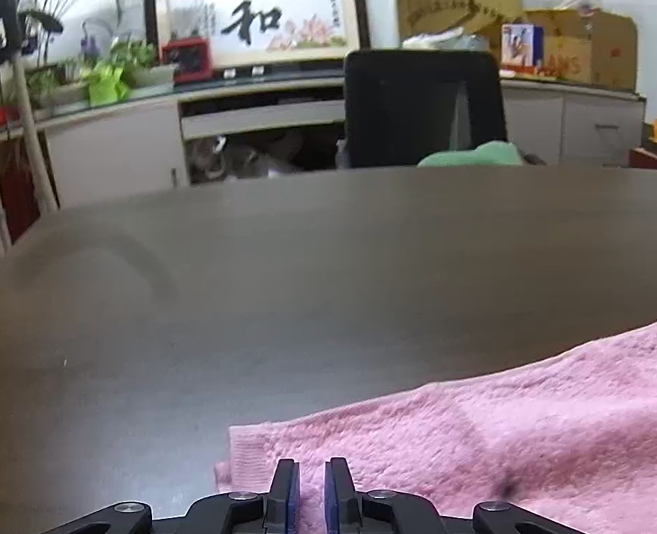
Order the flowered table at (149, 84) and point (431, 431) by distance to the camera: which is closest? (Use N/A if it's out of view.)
N/A

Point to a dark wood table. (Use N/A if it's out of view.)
(301, 268)

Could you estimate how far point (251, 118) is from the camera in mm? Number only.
1480

